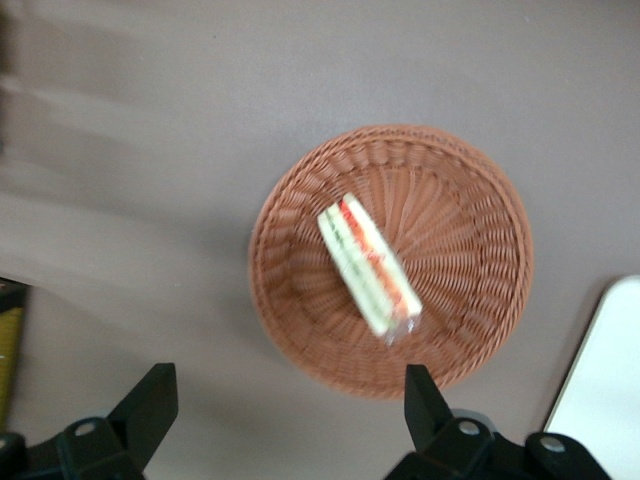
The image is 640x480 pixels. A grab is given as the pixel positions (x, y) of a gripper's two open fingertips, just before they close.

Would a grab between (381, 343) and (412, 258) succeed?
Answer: Yes

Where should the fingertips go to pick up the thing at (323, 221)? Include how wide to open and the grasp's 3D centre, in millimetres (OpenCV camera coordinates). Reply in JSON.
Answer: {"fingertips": [[338, 307], [417, 259]], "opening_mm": 85, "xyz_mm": [50, 36, 360]}

